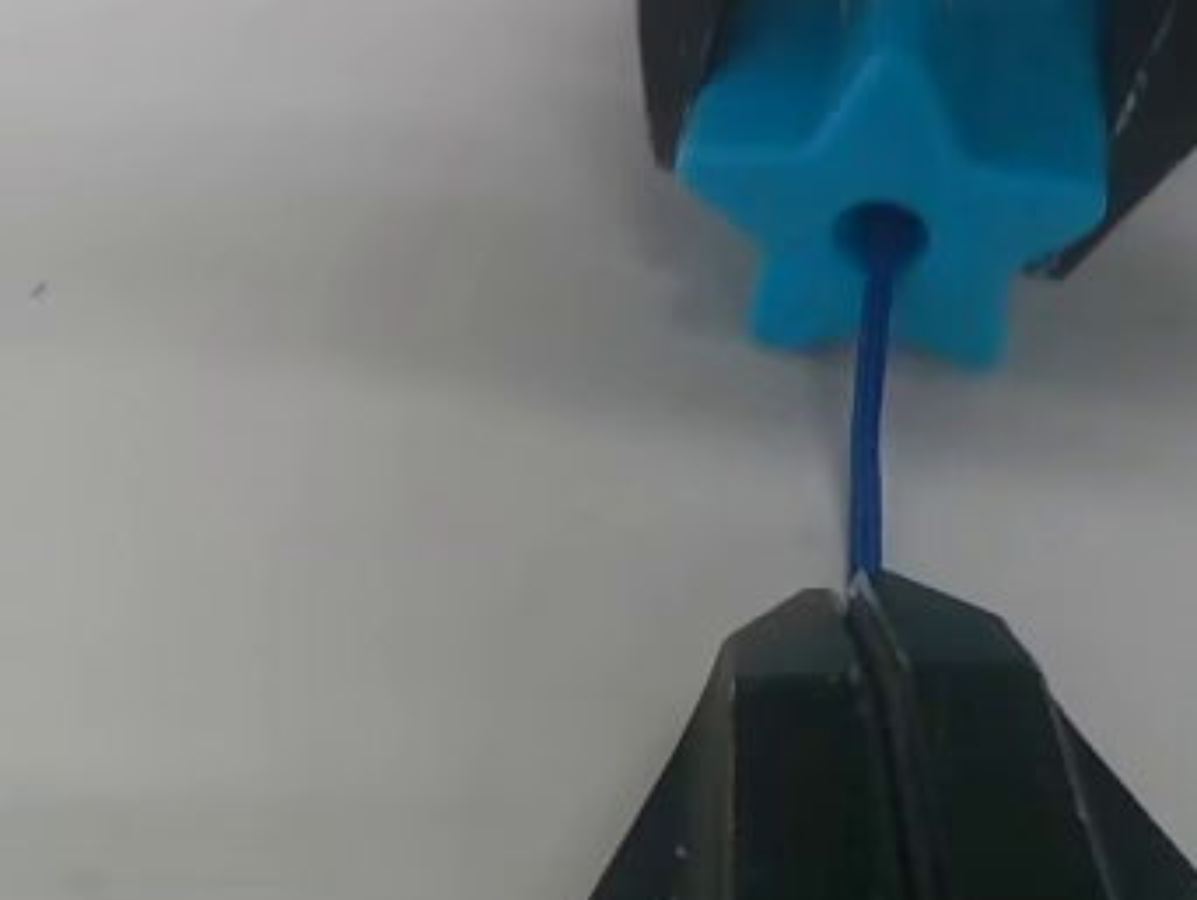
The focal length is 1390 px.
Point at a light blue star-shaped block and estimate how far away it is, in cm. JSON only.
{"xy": [911, 68], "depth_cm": 9.3}
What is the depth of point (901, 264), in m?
0.107
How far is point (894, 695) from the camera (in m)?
0.073
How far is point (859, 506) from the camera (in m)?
0.112
